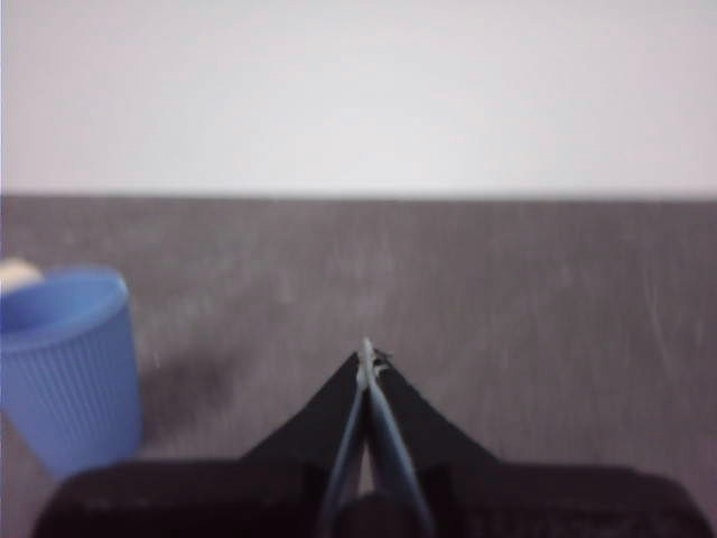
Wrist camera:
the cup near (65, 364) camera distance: 25.1 cm
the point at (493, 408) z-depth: 33.4 cm
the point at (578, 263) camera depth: 51.7 cm
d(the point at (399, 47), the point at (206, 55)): 26.7 cm
